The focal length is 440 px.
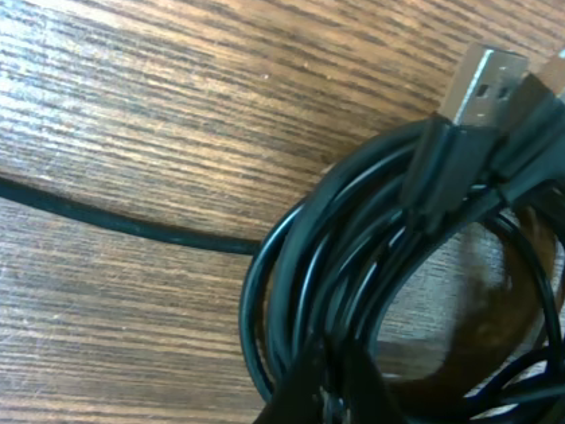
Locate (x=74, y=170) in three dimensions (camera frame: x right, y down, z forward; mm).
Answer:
(-41, -8, 94)

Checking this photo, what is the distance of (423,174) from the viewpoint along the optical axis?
76 millimetres

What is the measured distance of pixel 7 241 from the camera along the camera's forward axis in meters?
0.094

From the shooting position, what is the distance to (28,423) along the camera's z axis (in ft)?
0.333

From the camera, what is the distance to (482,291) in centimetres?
11.5

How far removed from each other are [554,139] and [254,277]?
66 millimetres

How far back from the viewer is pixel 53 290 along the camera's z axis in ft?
0.319

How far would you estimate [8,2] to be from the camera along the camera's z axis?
3.42 inches

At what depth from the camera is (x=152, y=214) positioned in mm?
98

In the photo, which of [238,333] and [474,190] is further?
[238,333]

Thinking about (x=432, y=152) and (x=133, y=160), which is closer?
(x=432, y=152)

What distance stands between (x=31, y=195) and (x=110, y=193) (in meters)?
0.014

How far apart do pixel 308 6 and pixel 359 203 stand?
0.147 feet

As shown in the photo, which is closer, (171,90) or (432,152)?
(432,152)

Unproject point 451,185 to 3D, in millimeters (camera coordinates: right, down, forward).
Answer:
(31, -5, 76)

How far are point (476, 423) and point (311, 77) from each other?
0.100 meters

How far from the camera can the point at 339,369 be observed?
87 mm

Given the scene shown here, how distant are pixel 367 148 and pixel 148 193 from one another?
0.157 feet

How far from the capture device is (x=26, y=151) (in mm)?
92

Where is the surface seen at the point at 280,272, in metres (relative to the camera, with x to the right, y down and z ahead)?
(0.000, 0.013, 0.095)

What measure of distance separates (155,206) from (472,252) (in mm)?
80
